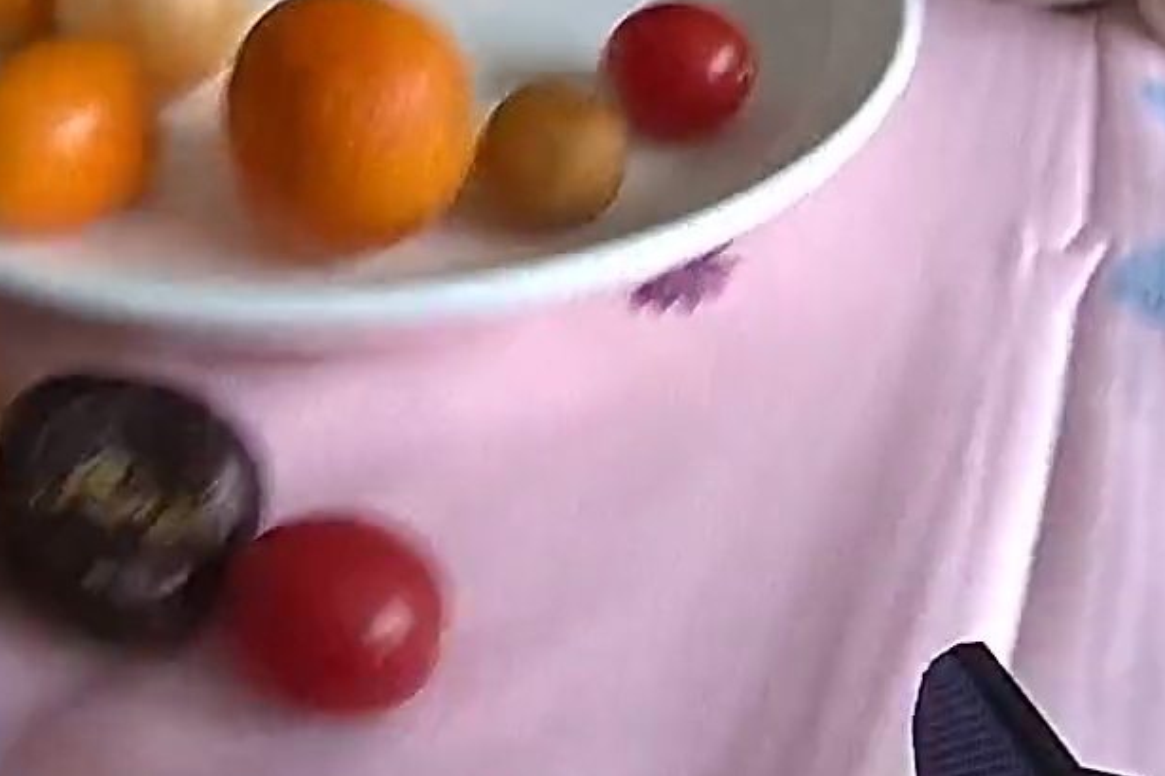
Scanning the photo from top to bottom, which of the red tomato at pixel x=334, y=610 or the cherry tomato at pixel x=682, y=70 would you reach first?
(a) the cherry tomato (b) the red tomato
(a)
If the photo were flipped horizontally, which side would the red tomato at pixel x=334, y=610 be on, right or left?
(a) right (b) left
(a)
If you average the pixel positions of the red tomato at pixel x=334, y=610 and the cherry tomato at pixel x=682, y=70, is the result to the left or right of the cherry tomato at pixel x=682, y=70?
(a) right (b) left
(b)
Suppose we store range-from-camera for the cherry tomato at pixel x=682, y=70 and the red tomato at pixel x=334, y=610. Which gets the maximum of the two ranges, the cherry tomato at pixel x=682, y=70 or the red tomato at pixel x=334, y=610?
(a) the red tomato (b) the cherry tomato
(b)
